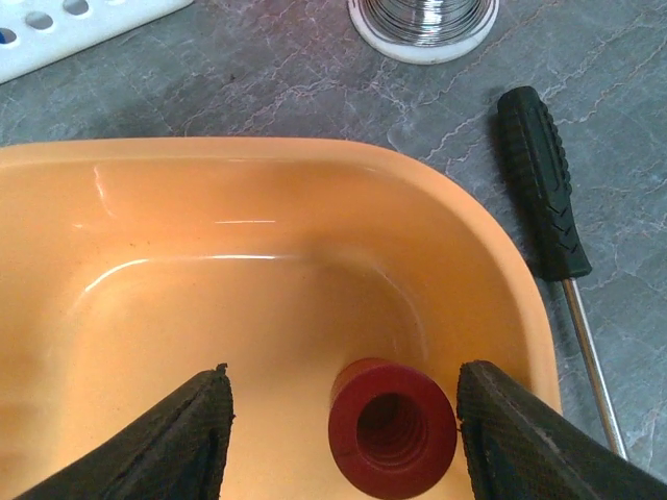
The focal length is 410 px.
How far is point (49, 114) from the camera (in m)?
0.167
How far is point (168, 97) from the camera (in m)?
0.168
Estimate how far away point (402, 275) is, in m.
0.143
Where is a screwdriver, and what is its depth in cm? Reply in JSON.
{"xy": [542, 177], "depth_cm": 14.3}
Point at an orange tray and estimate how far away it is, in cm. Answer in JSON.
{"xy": [210, 261], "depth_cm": 15.0}
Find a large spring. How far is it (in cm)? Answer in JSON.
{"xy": [393, 427], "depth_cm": 10.9}
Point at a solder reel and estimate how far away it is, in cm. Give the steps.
Position in the image: (422, 16)
Edges: (357, 32), (489, 32)
Size in pixels = 489 - 357 = 132 px
True size ~ 5.5 cm
Depth = focal length * true size / size in pixels = 410 * 5.5 / 132 = 17.1 cm
